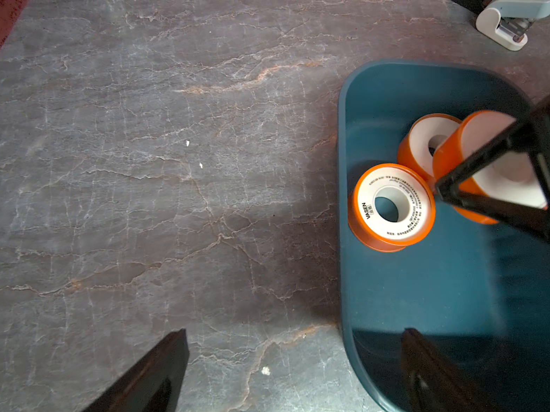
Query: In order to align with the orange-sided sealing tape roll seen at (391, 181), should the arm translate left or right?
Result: Right.
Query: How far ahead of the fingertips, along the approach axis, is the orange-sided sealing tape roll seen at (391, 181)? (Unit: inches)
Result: 5.3 inches.
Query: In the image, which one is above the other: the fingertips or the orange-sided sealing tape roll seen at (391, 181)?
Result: The orange-sided sealing tape roll seen at (391, 181).
